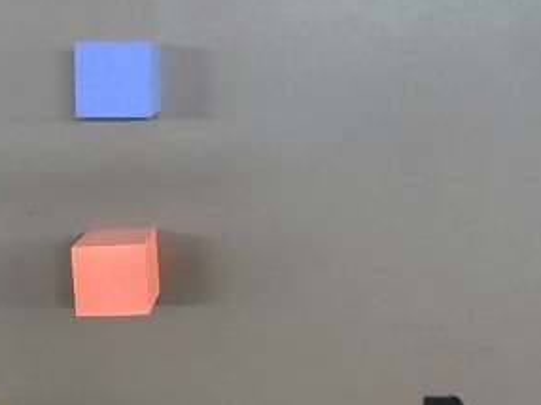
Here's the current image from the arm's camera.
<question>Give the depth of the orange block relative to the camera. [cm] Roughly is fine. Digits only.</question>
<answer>61</answer>
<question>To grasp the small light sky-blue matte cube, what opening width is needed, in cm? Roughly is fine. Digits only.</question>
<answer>7</answer>
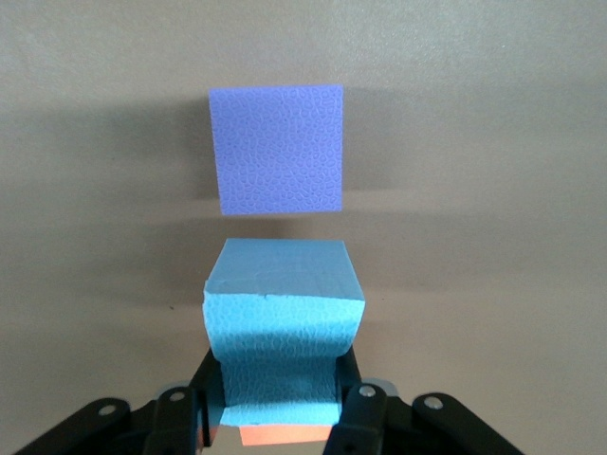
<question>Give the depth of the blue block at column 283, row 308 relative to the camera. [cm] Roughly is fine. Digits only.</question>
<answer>13</answer>
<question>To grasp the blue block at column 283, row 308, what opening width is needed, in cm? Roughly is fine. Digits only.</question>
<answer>5</answer>
